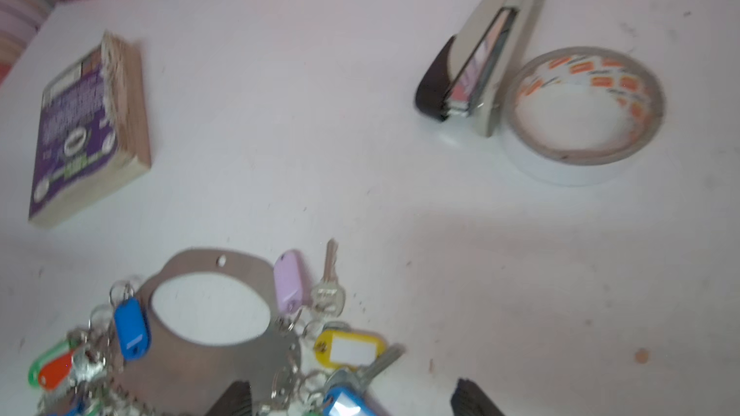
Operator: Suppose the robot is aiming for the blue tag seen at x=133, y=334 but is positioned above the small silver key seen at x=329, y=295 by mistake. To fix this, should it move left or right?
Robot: left
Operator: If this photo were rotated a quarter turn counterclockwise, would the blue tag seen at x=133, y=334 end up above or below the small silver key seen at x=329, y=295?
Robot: below
